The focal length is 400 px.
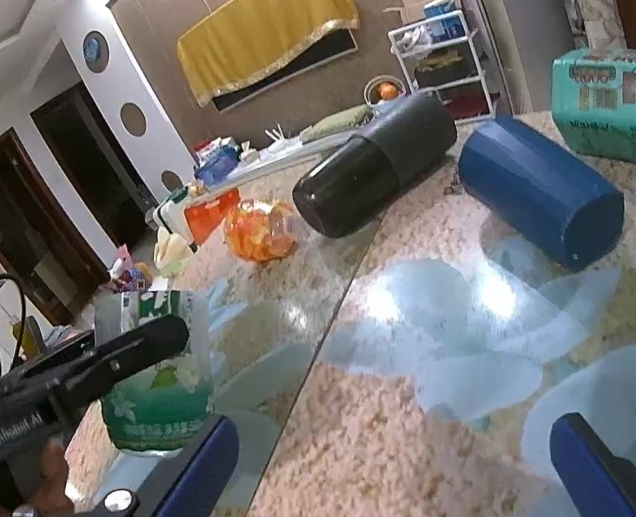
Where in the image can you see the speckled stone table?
[457,479]

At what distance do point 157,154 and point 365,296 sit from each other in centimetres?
312.5

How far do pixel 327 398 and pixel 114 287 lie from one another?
150.5 cm

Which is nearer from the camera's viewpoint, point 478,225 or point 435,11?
point 478,225

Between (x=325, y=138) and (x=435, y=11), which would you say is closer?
(x=435, y=11)

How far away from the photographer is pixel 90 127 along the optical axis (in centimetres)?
363.2

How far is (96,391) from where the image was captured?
139mm

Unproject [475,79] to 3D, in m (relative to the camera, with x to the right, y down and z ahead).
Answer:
(0.614, -0.771, 1.442)

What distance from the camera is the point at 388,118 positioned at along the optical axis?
0.379 metres

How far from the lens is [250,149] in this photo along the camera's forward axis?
2.366 metres

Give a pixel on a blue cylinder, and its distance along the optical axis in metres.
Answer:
(541,190), 0.209 metres

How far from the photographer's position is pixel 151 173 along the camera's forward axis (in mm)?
3129

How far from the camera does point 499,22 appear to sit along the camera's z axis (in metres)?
1.251

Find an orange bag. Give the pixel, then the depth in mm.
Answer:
(259,228), 389 mm

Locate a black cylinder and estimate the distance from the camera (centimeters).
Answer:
[374,178], 36.3 centimeters

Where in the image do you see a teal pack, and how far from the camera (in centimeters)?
[612, 106], 22.9 centimeters

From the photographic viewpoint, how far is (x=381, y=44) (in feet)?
5.997

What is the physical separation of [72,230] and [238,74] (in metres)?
2.451

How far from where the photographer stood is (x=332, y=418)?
0.223 m

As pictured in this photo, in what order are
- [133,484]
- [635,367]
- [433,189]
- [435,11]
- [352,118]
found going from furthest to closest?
[352,118] > [435,11] > [433,189] > [133,484] > [635,367]

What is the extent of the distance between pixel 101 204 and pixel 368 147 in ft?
13.736

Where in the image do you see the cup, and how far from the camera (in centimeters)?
[161, 376], 17.1 centimeters

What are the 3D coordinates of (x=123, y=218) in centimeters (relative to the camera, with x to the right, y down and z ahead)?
(-215.4, -48.8, 394.6)
